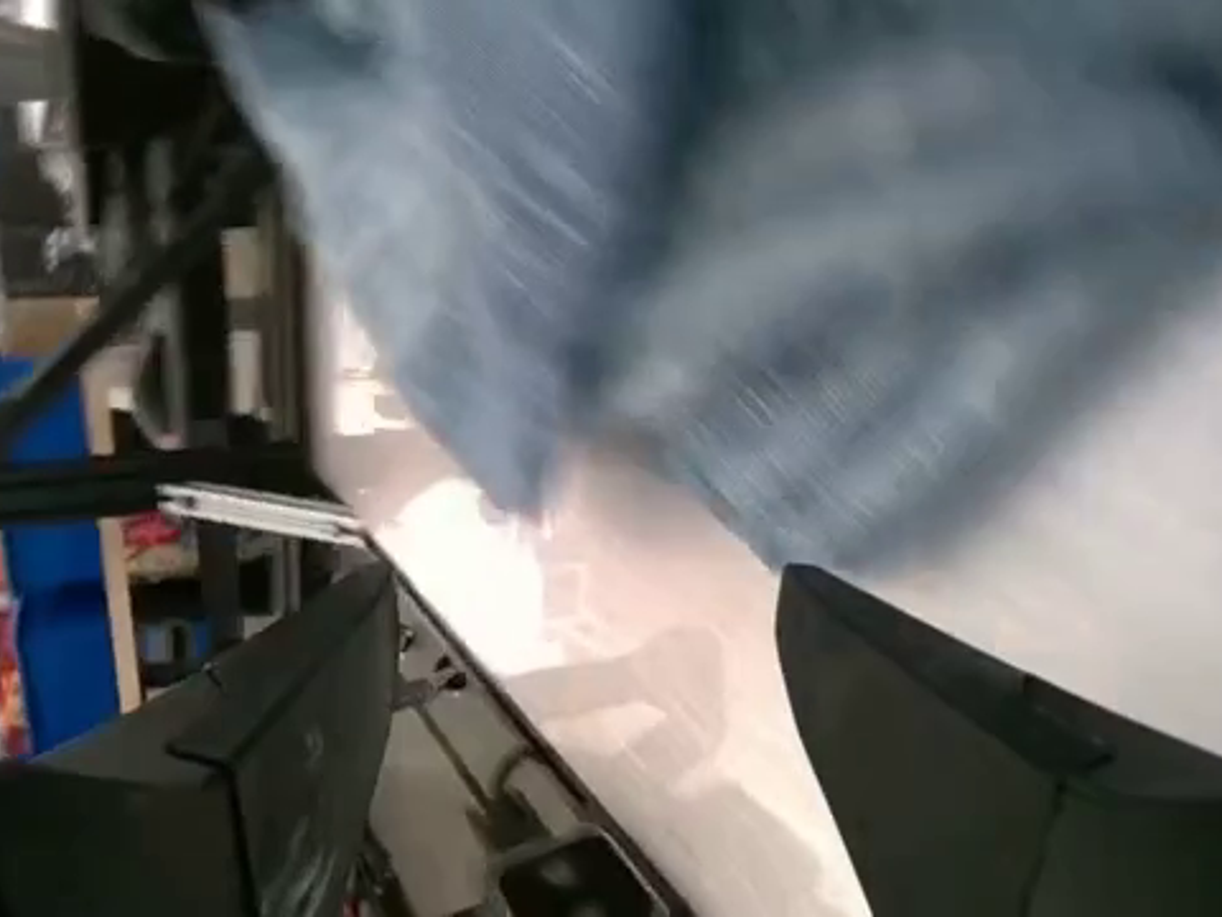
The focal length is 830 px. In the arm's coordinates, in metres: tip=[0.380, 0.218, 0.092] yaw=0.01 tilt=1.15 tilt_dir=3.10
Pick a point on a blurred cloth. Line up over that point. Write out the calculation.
Blurred cloth: at (810, 255)
Where the gripper would land: (1035, 505)
Offset right in the image: about -0.050 m
Offset up in the image: about 0.039 m
Image right, in the arm's axes = (cos(yaw), sin(yaw)) = (cos(0.01), sin(0.01)) = (1.000, 0.010)
Image up, in the arm's axes = (-sin(yaw), cos(yaw)) = (-0.010, 1.000)
Move = offset right * image right + offset up * image up = -0.050 * (1.000, 0.010) + 0.039 * (-0.010, 1.000) = (-0.050, 0.038) m
New position = tip + move = (0.380, 0.218) + (-0.050, 0.038) = (0.330, 0.256) m
Length of the move = sqrt((-0.050)^2 + 0.038^2) = 0.063 m
Lined up already (within 0.02 m)? 0.063 >= 0.02, so no
